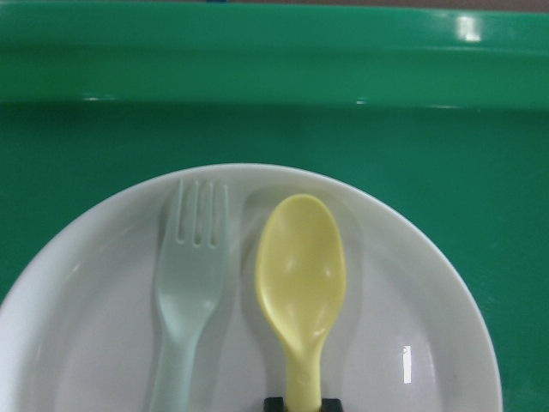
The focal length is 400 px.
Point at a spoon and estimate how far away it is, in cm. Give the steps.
Pixel: (300, 265)
Opposite edges: (259, 302), (342, 302)
Size in the image = 342 - 259 = 83 px
True size ≈ 3.1 cm
Depth = focal length × true size / size in the image = 400 × 3.1 / 83 = 14.9 cm
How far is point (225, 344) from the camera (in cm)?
15.1
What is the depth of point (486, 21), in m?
0.129
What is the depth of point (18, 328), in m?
0.137
